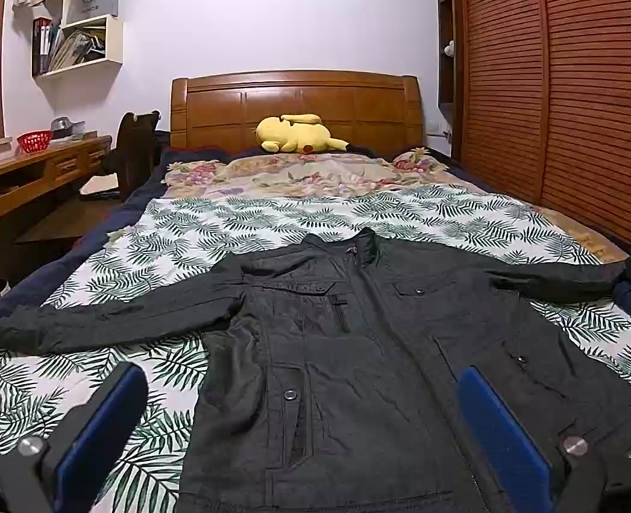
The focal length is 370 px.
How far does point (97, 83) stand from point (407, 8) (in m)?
2.00

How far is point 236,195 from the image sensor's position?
52.10 inches

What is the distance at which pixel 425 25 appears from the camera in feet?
6.39

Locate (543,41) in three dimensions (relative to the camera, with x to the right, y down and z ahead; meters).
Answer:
(0.843, -0.788, 1.000)

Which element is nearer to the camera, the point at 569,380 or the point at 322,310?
the point at 569,380

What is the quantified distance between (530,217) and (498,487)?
0.83 m

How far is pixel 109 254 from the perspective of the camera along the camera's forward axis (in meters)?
0.80

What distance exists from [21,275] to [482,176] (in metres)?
2.16

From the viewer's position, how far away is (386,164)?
6.051ft

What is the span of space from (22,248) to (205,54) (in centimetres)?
147.9

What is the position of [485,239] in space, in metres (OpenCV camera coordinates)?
(0.431, -0.043, 0.870)

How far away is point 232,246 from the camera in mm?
862

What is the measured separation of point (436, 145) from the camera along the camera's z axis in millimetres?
2231

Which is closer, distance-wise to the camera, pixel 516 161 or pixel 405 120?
pixel 516 161

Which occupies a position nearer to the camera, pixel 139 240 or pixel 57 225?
pixel 139 240

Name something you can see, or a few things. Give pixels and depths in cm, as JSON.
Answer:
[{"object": "bed", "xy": [210, 233], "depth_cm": 93.1}]

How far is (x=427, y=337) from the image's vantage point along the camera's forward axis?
501 millimetres

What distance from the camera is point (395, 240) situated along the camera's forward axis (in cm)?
83.0
